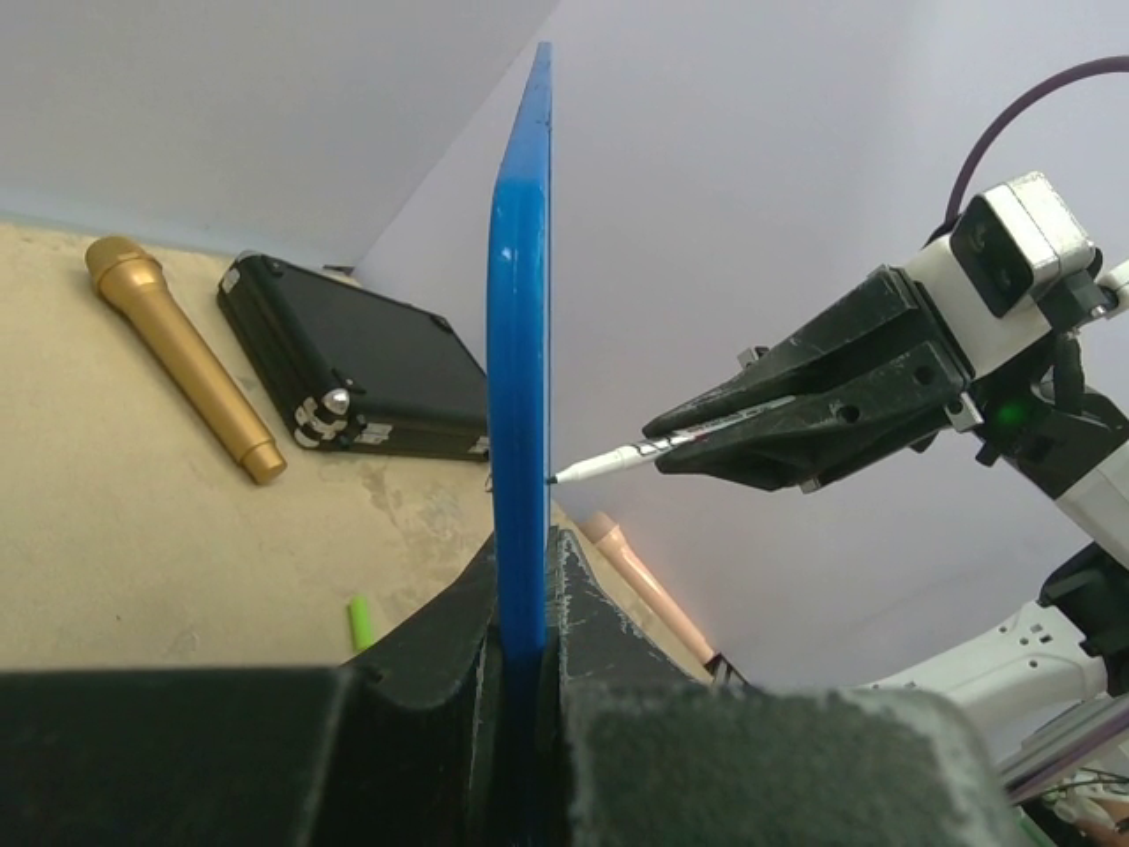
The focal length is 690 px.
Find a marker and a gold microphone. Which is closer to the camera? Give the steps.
Marker: pixel (637, 454), depth ≈ 29.2 cm
Gold microphone: pixel (127, 274), depth ≈ 52.4 cm
Depths: 29.2 < 52.4
Closer: marker
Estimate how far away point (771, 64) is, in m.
0.798
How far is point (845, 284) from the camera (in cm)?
79.4
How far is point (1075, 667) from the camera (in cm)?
50.2
